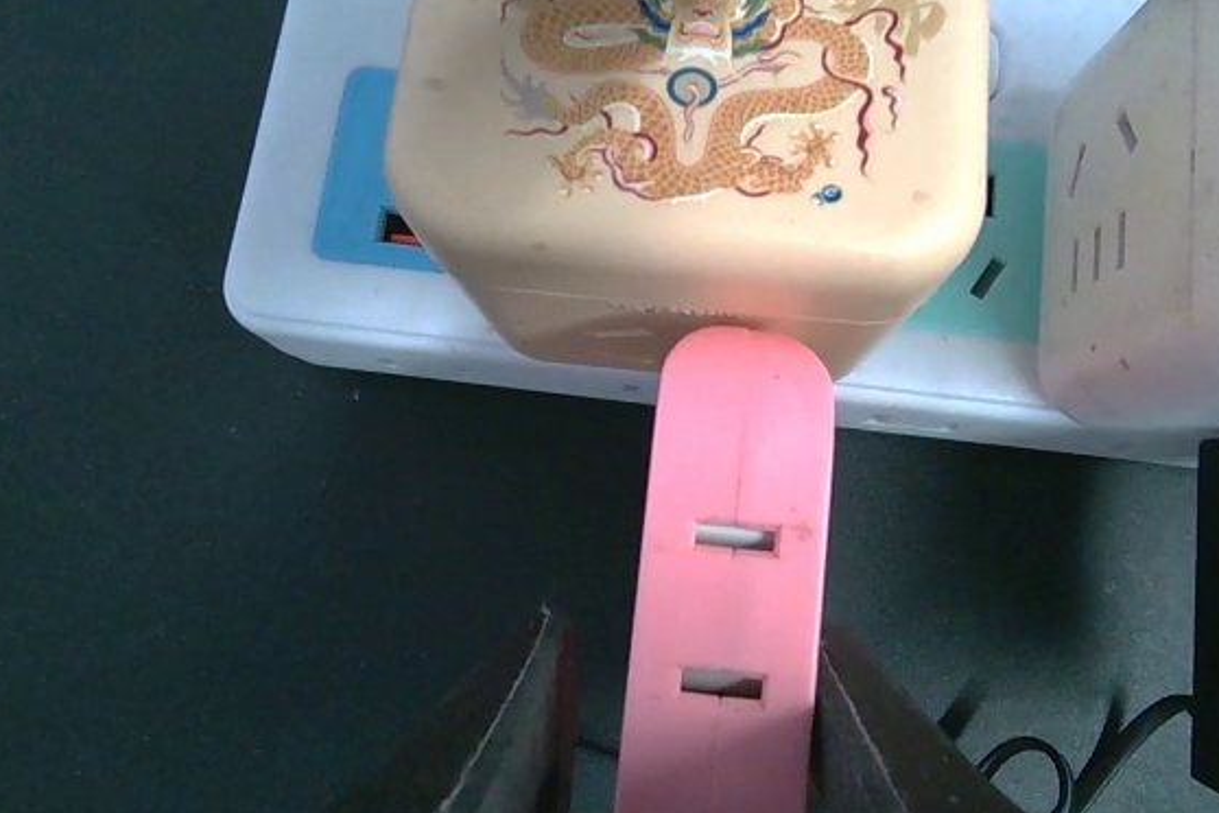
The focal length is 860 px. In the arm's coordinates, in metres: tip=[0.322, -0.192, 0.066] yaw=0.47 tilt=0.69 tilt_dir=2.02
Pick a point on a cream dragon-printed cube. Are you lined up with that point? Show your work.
Cream dragon-printed cube: pixel (700, 84)
Spot straight below the gripper: (682, 669)
Error right in the picture ≈ 0.001 m
Error up in the picture ≈ 0.053 m
Picture right, in the arm's axes = (cos(yaw), sin(yaw)) = (cos(0.47), sin(0.47)) = (0.892, 0.453)
Picture up, in the arm's axes = (-sin(yaw), cos(yaw)) = (-0.453, 0.892)
Move = error right × picture right + error up × picture up = 0.001 × (0.892, 0.453) + 0.053 × (-0.453, 0.892) = (-0.023, 0.048) m
Goal = tip + move = (0.322, -0.192) + (-0.023, 0.048) = (0.299, -0.144) m
Length of the move = √((-0.023)² + 0.048²) = 0.053 m
Lined up (within 0.02 m)? 0.053 ≥ 0.02, so no
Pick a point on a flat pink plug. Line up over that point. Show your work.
Flat pink plug: pixel (730, 608)
Spot straight below the gripper: (682, 669)
Error right in the picture ≈ 0.005 m
Error up in the picture ≈ 0.007 m
Picture right, in the arm's axes = (cos(yaw), sin(yaw)) = (cos(0.47), sin(0.47)) = (0.892, 0.453)
Picture up, in the arm's axes = (-sin(yaw), cos(yaw)) = (-0.453, 0.892)
Move = error right × picture right + error up × picture up = 0.005 × (0.892, 0.453) + 0.007 × (-0.453, 0.892) = (0.001, 0.009) m
Goal = tip + move = (0.322, -0.192) + (0.001, 0.009) = (0.323, -0.183) m
Length of the move = √(0.001² + 0.009²) = 0.009 m
Lined up before moving (within 0.02 m)? 0.009 < 0.02, so yes
